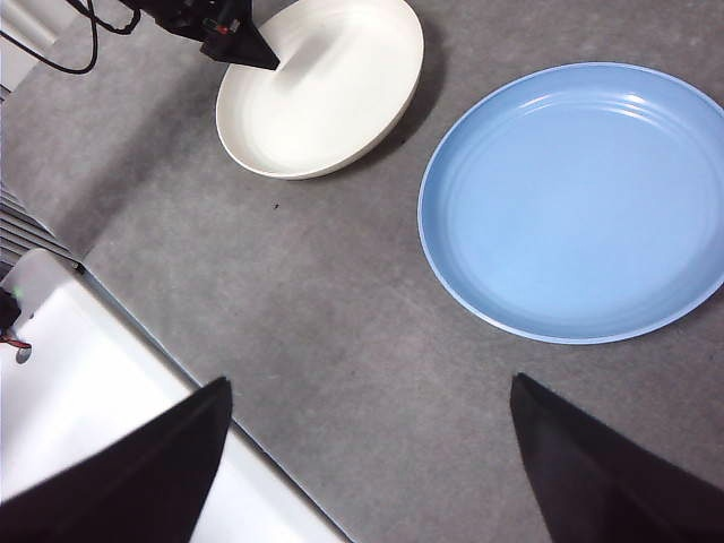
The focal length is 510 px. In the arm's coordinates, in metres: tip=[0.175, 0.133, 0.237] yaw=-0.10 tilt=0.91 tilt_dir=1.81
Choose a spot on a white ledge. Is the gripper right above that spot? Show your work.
White ledge: pixel (91, 397)
Where the gripper would land: (512, 473)
Error right in the picture ~ -0.340 m
Error up in the picture ~ 0.068 m
Picture right, in the arm's axes = (cos(yaw), sin(yaw)) = (cos(-0.10), sin(-0.10)) = (0.995, -0.100)
Picture up, in the arm's axes = (-sin(yaw), cos(yaw)) = (0.100, 0.995)
Move = error right * picture right + error up * picture up = -0.340 * (0.995, -0.100) + 0.068 * (0.100, 0.995) = (-0.332, 0.102) m
Goal = tip + move = (0.175, 0.133) + (-0.332, 0.102) = (-0.157, 0.235) m
Distance to move = sqrt((-0.332)**2 + 0.102**2) = 0.347 m
Lined up (within 0.02 m)? 0.347 >= 0.02, so no
